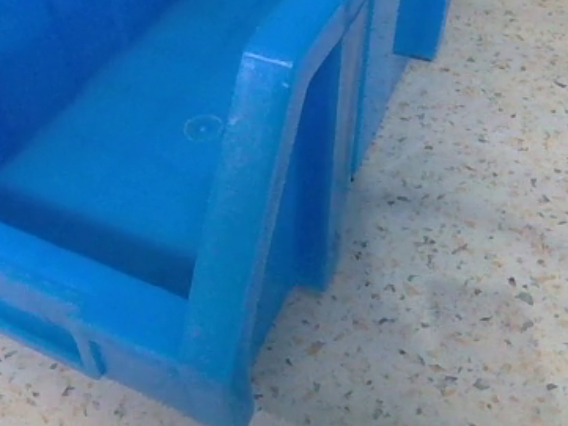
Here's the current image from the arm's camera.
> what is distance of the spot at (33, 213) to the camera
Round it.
around 23 centimetres
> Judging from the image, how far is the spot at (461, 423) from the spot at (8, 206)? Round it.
around 17 centimetres
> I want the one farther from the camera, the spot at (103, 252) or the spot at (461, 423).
the spot at (103, 252)
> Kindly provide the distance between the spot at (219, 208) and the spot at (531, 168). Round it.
around 16 centimetres
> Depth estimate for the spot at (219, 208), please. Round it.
around 12 centimetres
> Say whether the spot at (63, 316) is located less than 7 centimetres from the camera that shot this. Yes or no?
no
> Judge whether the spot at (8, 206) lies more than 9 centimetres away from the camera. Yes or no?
yes
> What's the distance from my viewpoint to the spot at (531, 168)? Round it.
around 24 centimetres
